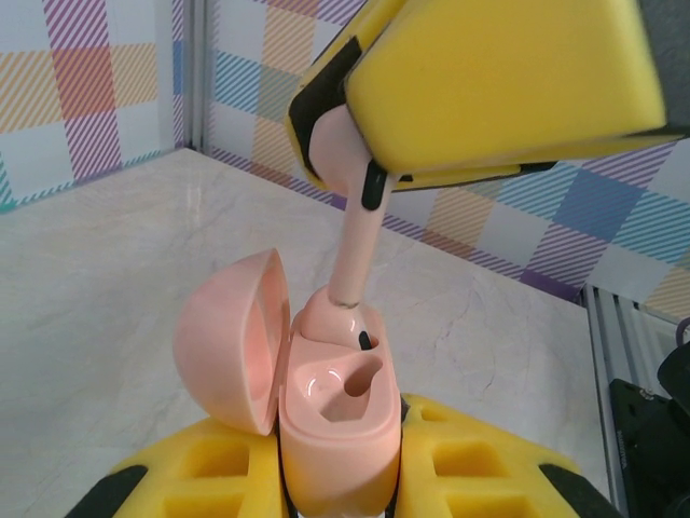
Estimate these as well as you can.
> Say whether the pale pink charging case at [336, 433] is located less than 10 centimetres from the camera that shot this. (yes/no)
yes
> Next, the distance between pixel [21, 159] and the pale pink charging case at [336, 433]. (Unit: cm) A rough figure will do. Say it as you would aloud.
sixty-four centimetres
> Estimate depth: pixel [322, 484]. (Unit: cm) A rough figure will do. Say it as you would aloud.
six centimetres
> Of pixel [114, 397] and pixel [305, 297], which is a longer way from the camera?
pixel [305, 297]
> How far does pixel [114, 397] sit from pixel [322, 484] (cm)? A rough figure will do. Say it as you would aloud.
thirty-four centimetres
> depth from camera for pixel [297, 407]
(Unit: cm) A rough figure will do. Say it as you would aloud.
seven centimetres
> Depth ordering question: pixel [64, 451] in front of pixel [21, 159] relative to the camera? (yes/no)
yes
